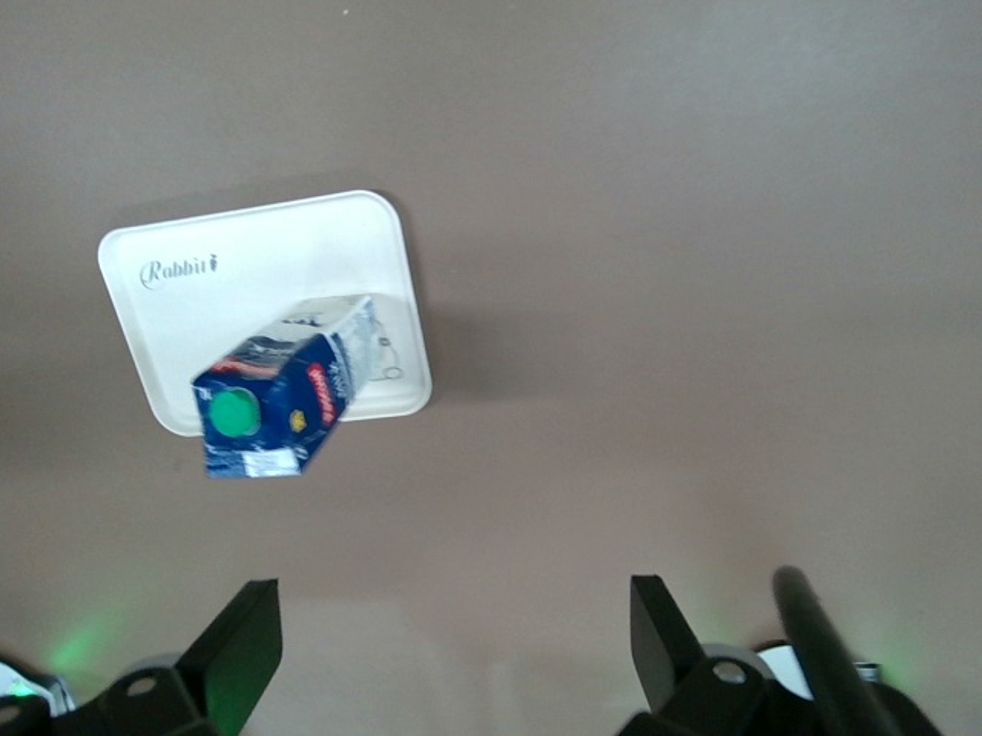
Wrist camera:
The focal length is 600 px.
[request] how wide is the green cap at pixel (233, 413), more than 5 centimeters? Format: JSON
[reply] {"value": false}
